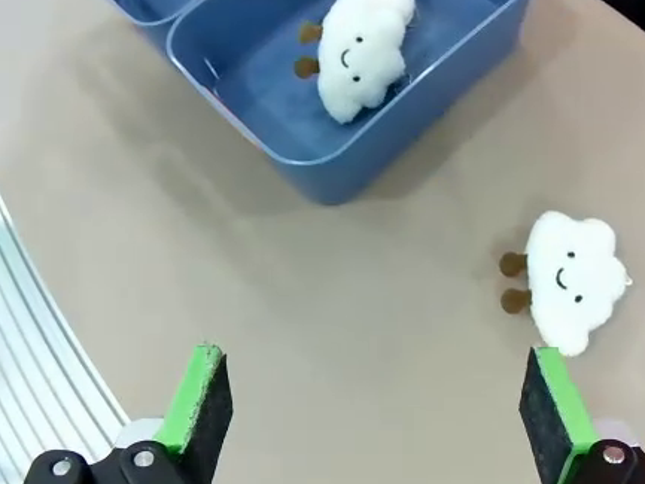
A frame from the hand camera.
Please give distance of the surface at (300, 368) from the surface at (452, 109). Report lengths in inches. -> Around 10.0 inches.
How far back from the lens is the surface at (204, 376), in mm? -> Around 123 millimetres.
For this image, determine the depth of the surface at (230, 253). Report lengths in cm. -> Around 45.3 centimetres.
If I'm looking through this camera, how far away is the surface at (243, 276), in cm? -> Around 44.4 centimetres.
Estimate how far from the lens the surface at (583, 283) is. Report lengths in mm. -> Around 351 millimetres.
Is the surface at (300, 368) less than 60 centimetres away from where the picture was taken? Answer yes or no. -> Yes.
